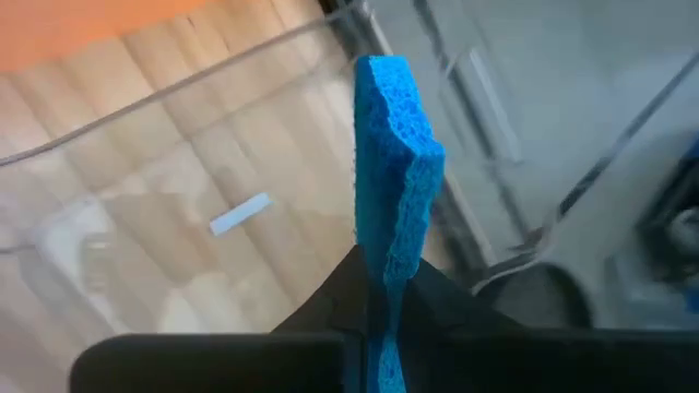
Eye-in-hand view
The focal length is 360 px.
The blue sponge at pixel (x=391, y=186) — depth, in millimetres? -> 69
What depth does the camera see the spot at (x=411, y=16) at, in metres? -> 0.296
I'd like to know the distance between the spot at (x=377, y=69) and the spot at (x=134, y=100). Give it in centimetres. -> 16.7
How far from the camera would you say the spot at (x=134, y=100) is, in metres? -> 0.199
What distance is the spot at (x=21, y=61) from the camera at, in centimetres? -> 17.6
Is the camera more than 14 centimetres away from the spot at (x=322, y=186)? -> yes
